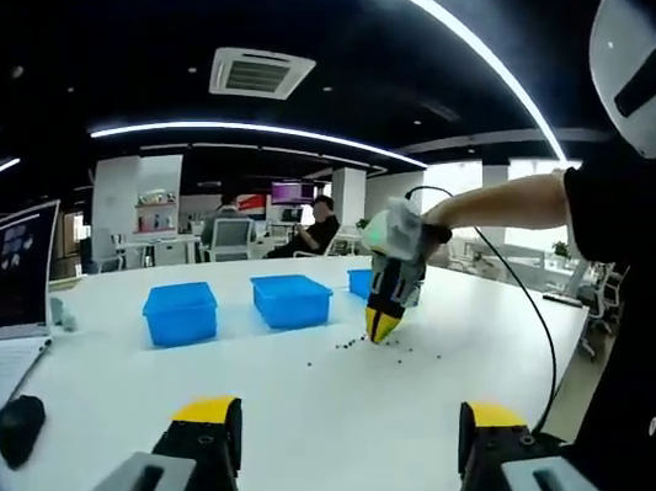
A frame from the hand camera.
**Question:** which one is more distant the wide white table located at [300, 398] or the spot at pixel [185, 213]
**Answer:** the spot at pixel [185, 213]

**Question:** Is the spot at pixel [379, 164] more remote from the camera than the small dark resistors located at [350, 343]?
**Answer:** yes

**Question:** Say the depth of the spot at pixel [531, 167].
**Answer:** 301.1 centimetres

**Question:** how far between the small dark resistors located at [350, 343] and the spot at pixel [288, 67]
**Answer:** 251.6 centimetres

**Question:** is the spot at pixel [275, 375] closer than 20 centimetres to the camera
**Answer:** no

